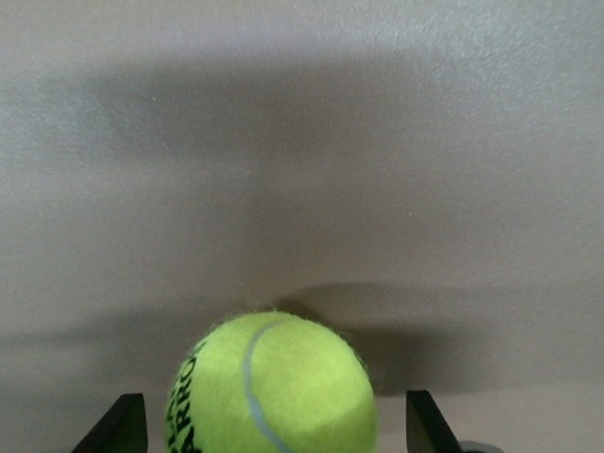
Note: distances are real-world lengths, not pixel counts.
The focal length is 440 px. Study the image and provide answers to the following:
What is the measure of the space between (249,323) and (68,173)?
83 mm

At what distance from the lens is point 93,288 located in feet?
0.548

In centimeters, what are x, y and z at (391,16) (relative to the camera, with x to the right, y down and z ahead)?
(2.6, -6.0, 12.8)

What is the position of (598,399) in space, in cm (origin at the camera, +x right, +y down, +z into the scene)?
(10.8, 6.3, 15.7)

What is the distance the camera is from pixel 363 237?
149 millimetres

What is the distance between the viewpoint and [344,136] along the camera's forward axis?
0.139m

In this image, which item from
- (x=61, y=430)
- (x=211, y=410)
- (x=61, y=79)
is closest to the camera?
(x=211, y=410)

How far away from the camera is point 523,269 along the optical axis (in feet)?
0.478

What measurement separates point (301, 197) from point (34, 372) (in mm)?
136

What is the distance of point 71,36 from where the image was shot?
0.140 meters

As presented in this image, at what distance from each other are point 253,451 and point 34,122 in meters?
0.127

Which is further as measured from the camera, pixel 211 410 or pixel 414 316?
pixel 414 316

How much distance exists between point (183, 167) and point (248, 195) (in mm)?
24

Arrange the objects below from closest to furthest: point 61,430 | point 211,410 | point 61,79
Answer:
point 211,410 → point 61,79 → point 61,430

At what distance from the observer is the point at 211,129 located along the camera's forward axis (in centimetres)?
14.4

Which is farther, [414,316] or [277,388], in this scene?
[414,316]

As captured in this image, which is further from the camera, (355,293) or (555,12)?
(355,293)

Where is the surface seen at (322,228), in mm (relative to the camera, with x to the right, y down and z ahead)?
(7, 1, 150)

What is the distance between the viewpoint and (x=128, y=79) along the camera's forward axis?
14.2 cm

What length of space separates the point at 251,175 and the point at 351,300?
2.21 inches

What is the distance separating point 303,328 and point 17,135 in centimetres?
11.7

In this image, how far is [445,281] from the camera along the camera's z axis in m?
0.150

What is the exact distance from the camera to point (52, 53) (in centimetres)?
14.2
